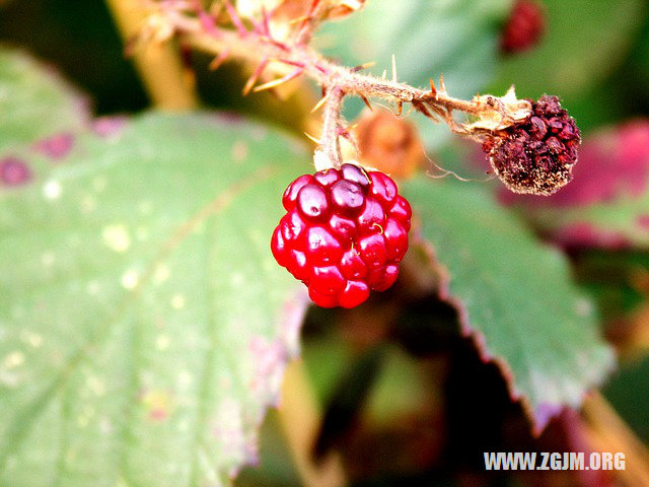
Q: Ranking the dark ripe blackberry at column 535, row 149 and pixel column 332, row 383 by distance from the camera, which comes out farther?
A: pixel column 332, row 383
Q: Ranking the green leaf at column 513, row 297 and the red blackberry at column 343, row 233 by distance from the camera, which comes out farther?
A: green leaf
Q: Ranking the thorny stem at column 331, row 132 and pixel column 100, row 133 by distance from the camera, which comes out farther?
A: pixel column 100, row 133
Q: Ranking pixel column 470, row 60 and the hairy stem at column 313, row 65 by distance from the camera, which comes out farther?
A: pixel column 470, row 60
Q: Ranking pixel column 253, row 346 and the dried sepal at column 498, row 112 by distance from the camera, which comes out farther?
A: pixel column 253, row 346
